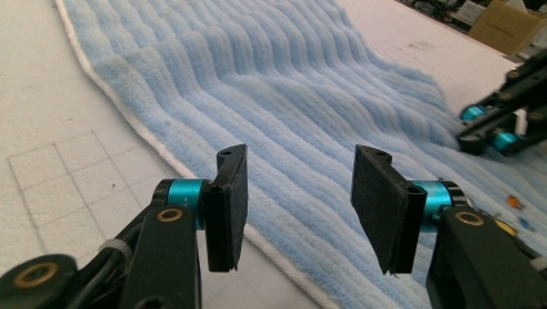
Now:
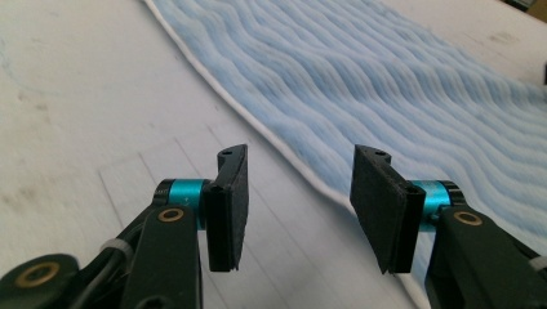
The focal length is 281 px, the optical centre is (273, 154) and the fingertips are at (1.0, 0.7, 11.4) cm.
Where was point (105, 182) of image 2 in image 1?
[13, 167]
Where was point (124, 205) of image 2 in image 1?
[31, 186]
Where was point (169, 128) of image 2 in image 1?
[87, 121]
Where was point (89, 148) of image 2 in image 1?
[1, 139]
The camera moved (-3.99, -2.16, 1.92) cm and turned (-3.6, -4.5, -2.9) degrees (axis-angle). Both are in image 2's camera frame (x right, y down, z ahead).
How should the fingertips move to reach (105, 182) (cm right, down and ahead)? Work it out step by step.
Same point in image 1: (13, 167)
Lens distortion: small
With the camera's turn undone = (13, 167) rotated by (3.6, 4.5, 2.9) degrees = (51, 137)
Shift in x = 51 - 105 = -54 px
Pixels from centre = 51 - 273 = -222 px
Depth = (focal length * move right - pixels from centre * move ahead) / shift = (281 * (-3.99) - (-222) * 1.92) / (-54) = (-1121.19 - (-426.24)) / (-54) = -694.95 / (-54) = 12.9 cm
Right of the camera = (x - centre x) * depth / focal length = (105 - 273) * 12.9 / 281 = -7.7 cm
Down from the camera = (y - centre y) * depth / focal length = (182 - 154) * 12.9 / 281 = 1.3 cm
From the fingertips = (right, down, depth) - fingertips = (-7.7, 1.3, 12.9) - (1.0, 0.7, 11.4) = (-8.7, 0.6, 1.5) cm
Is that point where the fingertips would close? no
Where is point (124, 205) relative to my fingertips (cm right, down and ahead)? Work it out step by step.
Same point in image 1: (31, 186)
Lens distortion: small
With the camera's turn undone = (31, 186) rotated by (3.6, 4.5, 2.9) degrees = (67, 156)
Shift in x = 67 - 124 = -57 px
Pixels from centre = 67 - 273 = -206 px
Depth = (focal length * move right - pixels from centre * move ahead) / shift = (281 * (-3.99) - (-206) * 1.92) / (-57) = (-1121.19 - (-395.52)) / (-57) = -725.67 / (-57) = 12.7 cm
Right of the camera = (x - centre x) * depth / focal length = (124 - 273) * 12.7 / 281 = -6.7 cm
Down from the camera = (y - centre y) * depth / focal length = (205 - 154) * 12.7 / 281 = 2.3 cm
From the fingertips = (right, down, depth) - fingertips = (-6.7, 2.3, 12.7) - (1.0, 0.7, 11.4) = (-7.7, 1.6, 1.3) cm
Is that point where the fingertips would close? no
